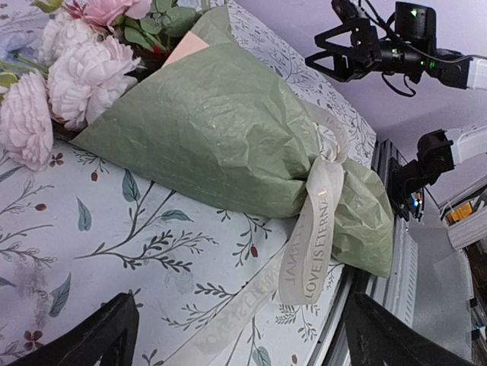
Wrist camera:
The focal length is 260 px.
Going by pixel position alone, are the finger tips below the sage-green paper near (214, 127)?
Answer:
yes
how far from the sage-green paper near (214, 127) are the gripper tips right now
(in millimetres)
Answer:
114 mm
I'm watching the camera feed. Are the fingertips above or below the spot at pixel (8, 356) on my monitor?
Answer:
above
